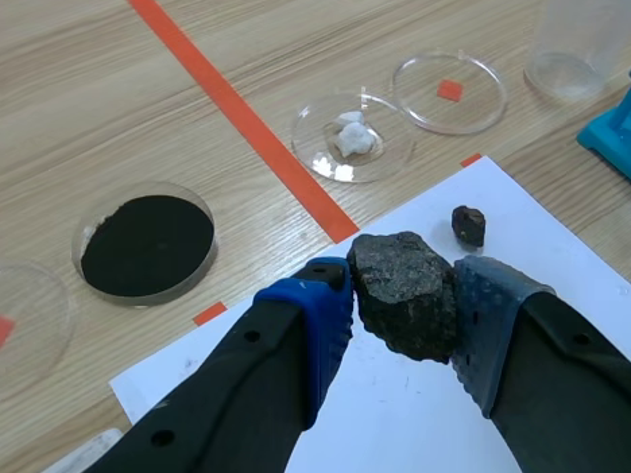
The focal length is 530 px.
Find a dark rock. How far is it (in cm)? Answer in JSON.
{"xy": [402, 282], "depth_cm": 14.6}
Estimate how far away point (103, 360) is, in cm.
30.2
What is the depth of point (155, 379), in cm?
29.8
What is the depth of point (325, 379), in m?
0.131
